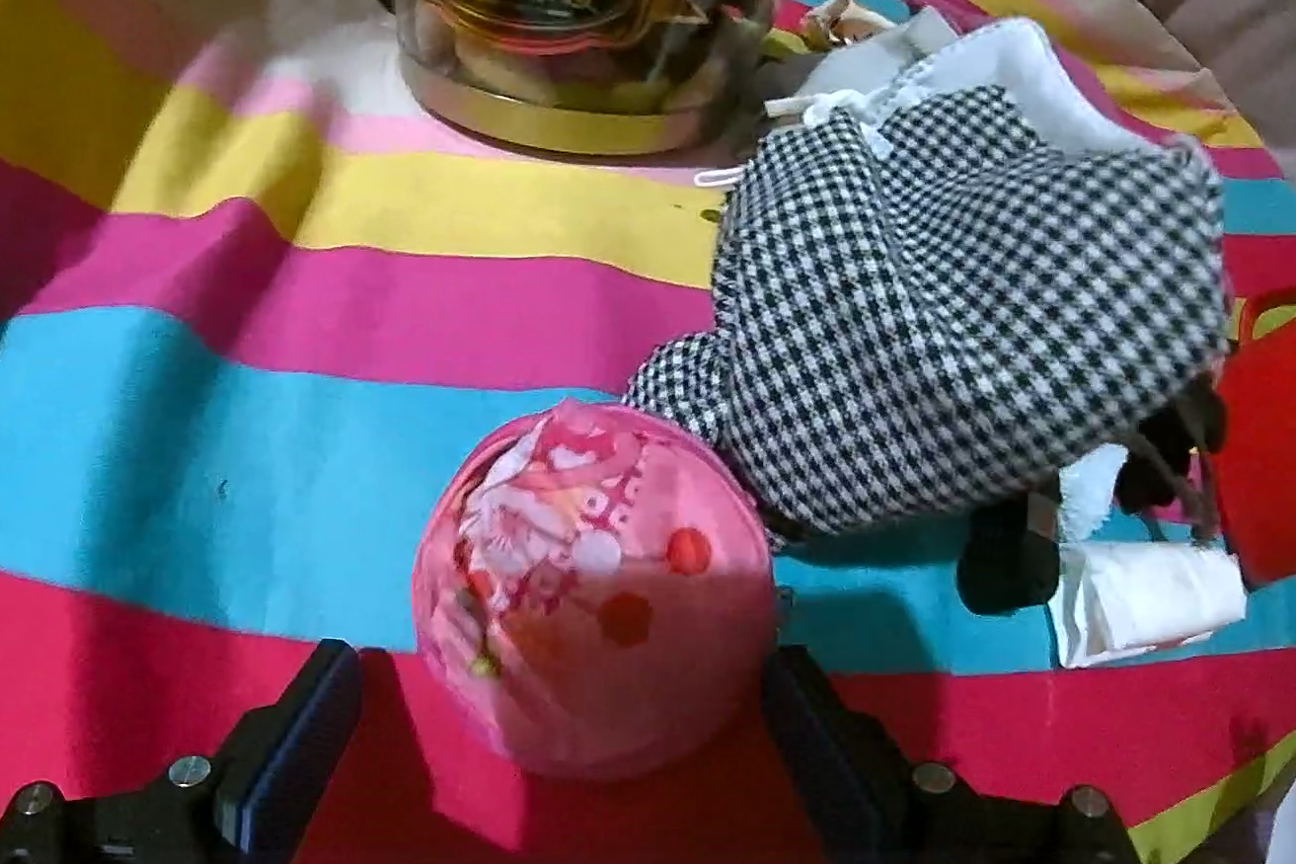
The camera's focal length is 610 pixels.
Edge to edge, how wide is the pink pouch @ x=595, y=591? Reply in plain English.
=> The width across the pink pouch @ x=595, y=591 works out to 69 millimeters.
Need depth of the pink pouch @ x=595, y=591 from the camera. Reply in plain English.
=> The camera is separated from the pink pouch @ x=595, y=591 by 101 millimeters.
